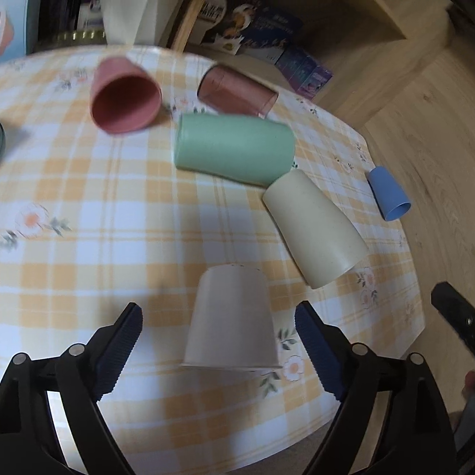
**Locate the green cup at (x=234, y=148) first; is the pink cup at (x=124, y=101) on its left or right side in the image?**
left

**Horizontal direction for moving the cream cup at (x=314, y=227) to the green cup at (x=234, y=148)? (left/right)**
left

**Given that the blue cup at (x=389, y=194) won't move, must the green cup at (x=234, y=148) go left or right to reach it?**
right

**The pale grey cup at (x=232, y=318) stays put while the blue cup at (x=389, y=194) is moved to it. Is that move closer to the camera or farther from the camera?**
closer

